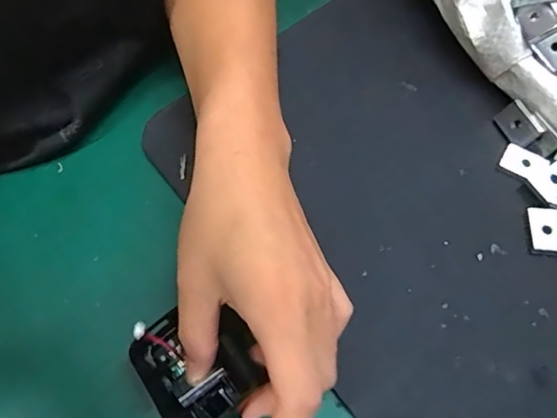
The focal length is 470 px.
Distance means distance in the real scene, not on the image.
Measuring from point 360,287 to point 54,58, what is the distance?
23.3cm

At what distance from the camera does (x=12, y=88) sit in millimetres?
280

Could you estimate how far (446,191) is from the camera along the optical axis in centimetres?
32.0

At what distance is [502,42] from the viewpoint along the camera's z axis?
0.323 metres

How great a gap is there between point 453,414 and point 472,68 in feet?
0.783

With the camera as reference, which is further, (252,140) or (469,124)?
(469,124)

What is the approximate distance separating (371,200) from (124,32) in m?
0.200

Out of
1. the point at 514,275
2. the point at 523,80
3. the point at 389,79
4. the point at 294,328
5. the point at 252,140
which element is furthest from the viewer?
the point at 389,79

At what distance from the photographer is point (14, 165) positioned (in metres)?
0.315

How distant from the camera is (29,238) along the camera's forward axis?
30.6 cm

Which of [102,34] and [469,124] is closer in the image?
[102,34]

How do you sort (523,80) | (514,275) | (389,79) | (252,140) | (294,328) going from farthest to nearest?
(389,79)
(523,80)
(514,275)
(252,140)
(294,328)

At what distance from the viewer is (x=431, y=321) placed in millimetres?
285

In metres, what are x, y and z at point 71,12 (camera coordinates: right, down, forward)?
(-0.121, -0.115, 0.269)

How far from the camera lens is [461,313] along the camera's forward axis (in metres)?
0.286

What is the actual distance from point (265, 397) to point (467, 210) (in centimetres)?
17.4

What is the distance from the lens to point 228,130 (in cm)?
23.4

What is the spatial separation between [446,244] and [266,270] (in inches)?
5.58

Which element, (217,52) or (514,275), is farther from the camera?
(514,275)

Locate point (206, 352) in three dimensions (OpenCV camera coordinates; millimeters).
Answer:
(-37, 73, 242)

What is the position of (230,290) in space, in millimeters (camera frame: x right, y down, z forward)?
(-22, 38, 220)

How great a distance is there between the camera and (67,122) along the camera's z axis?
0.310 meters

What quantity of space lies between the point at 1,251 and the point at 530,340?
1.086ft
